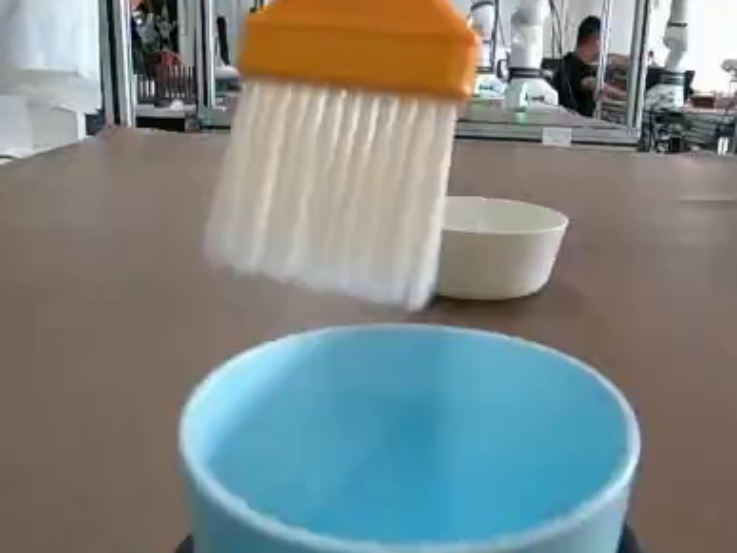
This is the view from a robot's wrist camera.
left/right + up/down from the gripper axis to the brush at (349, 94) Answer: left by 1.6 centimeters; up by 8.8 centimeters
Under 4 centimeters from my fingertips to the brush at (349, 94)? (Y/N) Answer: N
